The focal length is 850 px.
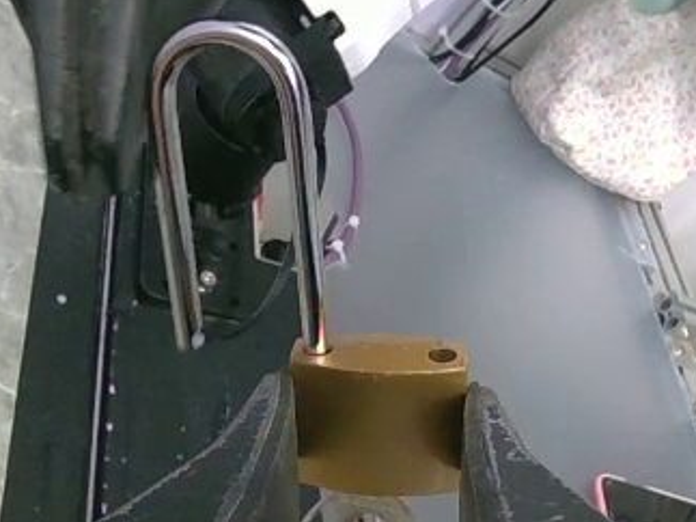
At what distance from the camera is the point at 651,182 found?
838 millimetres

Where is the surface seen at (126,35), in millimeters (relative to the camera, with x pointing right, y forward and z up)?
(-31, 125, 32)

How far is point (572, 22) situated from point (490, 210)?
215 millimetres

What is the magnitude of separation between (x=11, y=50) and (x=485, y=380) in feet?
1.203

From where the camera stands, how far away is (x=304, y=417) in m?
0.123

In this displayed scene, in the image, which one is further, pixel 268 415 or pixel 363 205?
pixel 363 205

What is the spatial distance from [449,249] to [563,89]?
25.0 cm

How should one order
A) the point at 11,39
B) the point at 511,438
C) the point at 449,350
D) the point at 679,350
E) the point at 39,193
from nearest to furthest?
the point at 511,438
the point at 449,350
the point at 39,193
the point at 11,39
the point at 679,350

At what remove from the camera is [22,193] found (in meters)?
0.471

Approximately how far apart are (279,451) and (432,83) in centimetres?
70.3

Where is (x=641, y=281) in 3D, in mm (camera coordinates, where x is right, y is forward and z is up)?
(283, 791, -20)

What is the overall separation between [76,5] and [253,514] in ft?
0.254

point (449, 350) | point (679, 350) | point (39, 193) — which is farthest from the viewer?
point (679, 350)

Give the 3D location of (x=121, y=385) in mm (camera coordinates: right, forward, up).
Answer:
(-113, 434, -63)

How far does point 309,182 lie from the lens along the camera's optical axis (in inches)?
5.55

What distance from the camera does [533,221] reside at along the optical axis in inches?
29.22

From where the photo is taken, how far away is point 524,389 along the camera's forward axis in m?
0.602

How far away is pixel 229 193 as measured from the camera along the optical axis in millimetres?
509

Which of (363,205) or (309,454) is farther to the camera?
(363,205)

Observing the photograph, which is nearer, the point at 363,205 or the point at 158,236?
the point at 158,236

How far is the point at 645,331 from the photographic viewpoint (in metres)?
0.743

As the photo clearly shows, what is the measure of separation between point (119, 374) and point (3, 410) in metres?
0.060

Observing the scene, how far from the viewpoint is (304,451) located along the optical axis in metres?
0.114
